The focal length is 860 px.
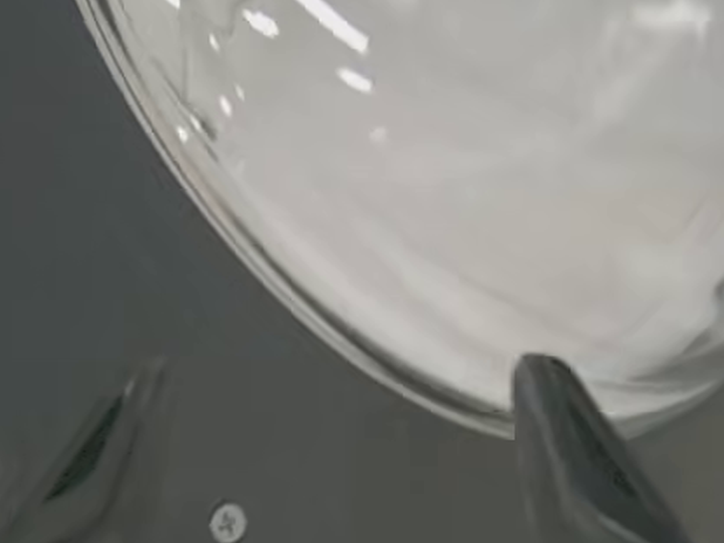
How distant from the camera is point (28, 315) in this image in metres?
0.13

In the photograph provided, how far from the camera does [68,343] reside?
0.13 meters

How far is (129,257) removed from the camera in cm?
14.1

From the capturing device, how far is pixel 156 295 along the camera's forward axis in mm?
143
